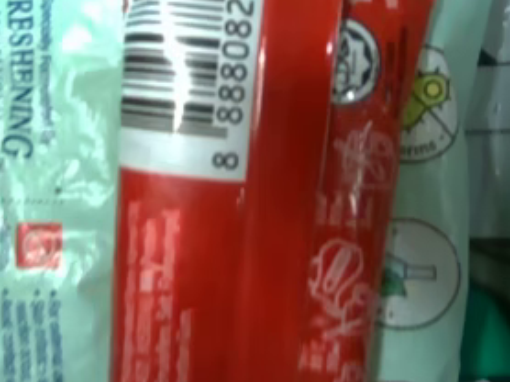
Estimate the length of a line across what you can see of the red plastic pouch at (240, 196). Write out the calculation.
Real size ≈ 1.9 cm
Edge pixels: (122, 194), (314, 198)
Apparent size = √((314 − 122)² + (198 − 194)²) = 192 px
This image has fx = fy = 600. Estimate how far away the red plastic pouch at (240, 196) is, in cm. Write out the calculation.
Distance from the camera = focal length × real size / apparent size = 600 × 1.9 / 192 = 5.9 cm
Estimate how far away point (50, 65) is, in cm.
6.5
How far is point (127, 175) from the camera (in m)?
0.057
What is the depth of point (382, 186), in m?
0.061
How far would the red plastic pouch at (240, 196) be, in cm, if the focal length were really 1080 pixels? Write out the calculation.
Distance from the camera = focal length × real size / apparent size = 1080 × 1.9 / 192 = 10.7 cm
